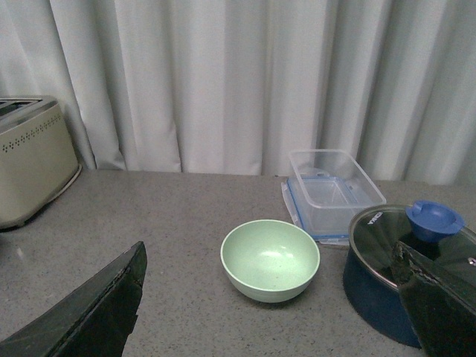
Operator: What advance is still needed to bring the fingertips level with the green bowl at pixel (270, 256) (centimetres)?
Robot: 26.4
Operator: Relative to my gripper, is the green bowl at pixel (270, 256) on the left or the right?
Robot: right
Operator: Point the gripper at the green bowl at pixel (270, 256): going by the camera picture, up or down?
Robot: down
